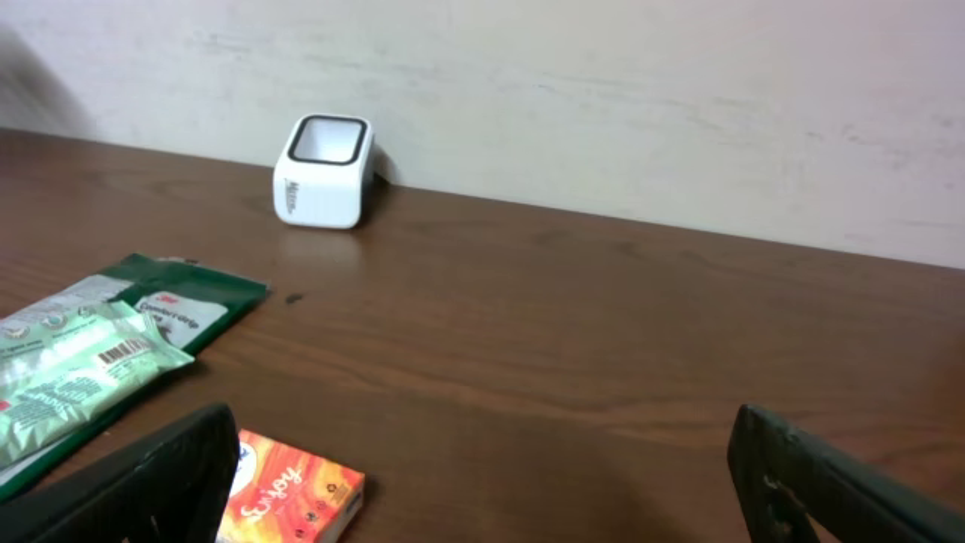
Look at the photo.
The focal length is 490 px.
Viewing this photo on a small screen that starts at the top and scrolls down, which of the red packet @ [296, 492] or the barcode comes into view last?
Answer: the red packet
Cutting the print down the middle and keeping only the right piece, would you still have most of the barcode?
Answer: no
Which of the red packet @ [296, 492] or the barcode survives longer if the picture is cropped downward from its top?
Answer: the red packet
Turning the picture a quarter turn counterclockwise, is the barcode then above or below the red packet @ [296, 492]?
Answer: below
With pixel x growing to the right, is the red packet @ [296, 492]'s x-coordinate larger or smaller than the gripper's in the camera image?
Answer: smaller
